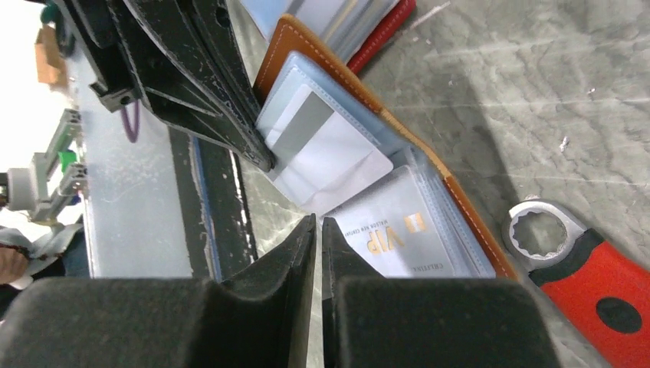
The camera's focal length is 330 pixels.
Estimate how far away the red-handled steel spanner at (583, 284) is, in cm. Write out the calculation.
True span ≈ 3.3 cm
Edges: (559, 308), (618, 251)
Span in the image = √((618 - 559)² + (308 - 251)²) = 82 px
Depth = focal length · true span / span in the image = 330 · 3.3 / 82 = 13.3 cm
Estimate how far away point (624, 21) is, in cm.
13.6
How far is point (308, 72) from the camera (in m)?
0.136
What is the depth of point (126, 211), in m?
0.513
